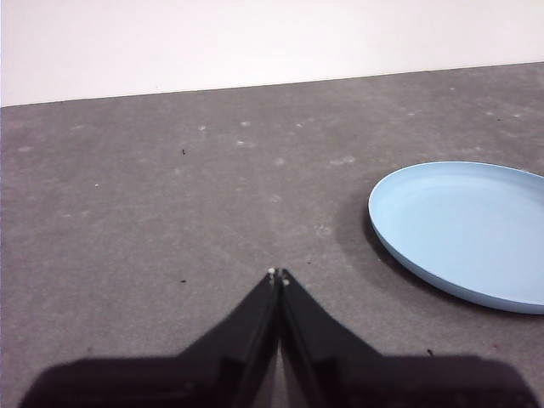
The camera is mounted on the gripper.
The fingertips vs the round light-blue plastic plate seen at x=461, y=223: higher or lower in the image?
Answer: lower
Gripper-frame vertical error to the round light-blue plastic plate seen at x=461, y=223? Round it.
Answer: down 7 centimeters
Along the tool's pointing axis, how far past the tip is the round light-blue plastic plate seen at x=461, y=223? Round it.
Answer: 21 centimeters
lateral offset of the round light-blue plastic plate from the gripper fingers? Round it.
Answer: right 17 centimeters
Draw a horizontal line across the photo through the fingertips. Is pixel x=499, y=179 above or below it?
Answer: above
